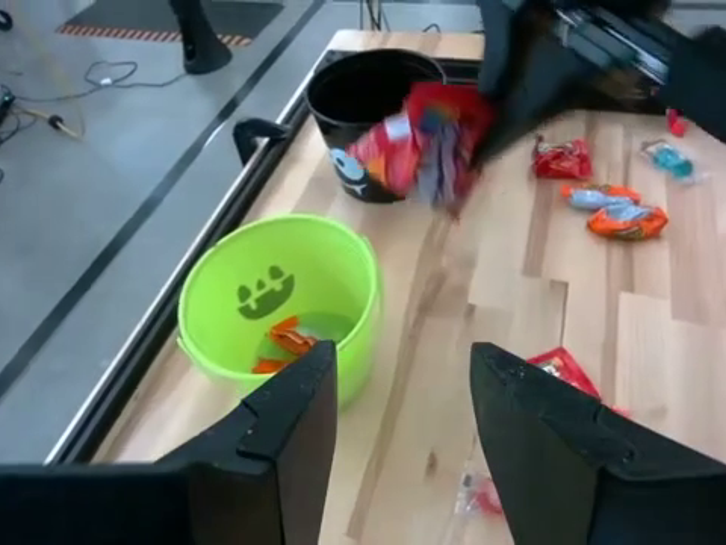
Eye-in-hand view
[INFO] the spot at 82,73 depth beyond the spot at 83,186: 65 centimetres
[INFO] lens-to-spot at 195,64 distance: 252 centimetres
[INFO] direct distance the spot at 217,258–the spot at 713,215: 48 centimetres
[INFO] lens-to-spot at 713,215 distance: 49 centimetres
[INFO] the spot at 217,258 range from camera: 39 centimetres
[INFO] the spot at 65,358 range from camera: 152 centimetres
[INFO] 3D dist the spot at 83,186 to the spot at 557,264: 214 centimetres
[INFO] est. distance the spot at 65,358 to the spot at 82,73: 194 centimetres
